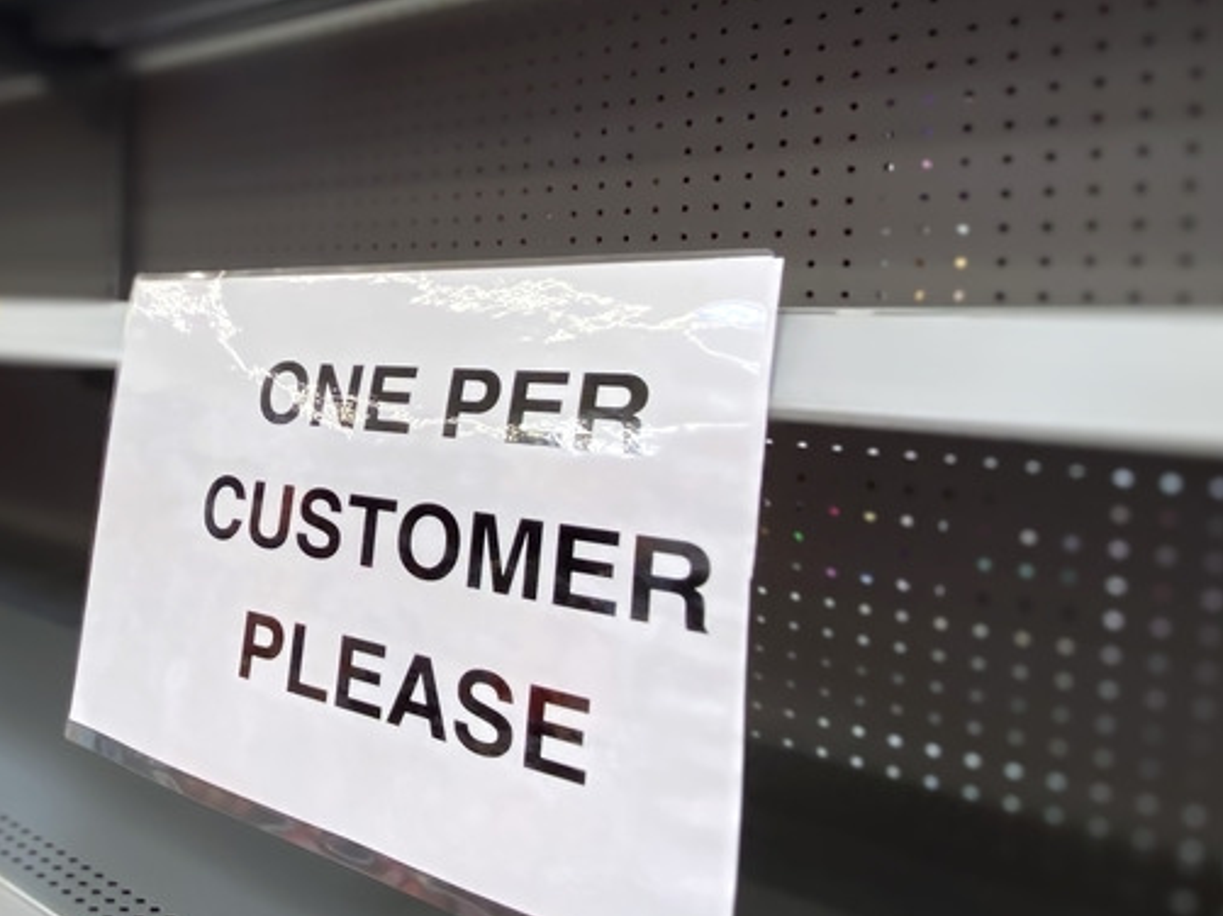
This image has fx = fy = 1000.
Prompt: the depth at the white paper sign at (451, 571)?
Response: 0.381 metres

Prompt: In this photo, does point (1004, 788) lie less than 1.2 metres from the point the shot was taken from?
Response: yes

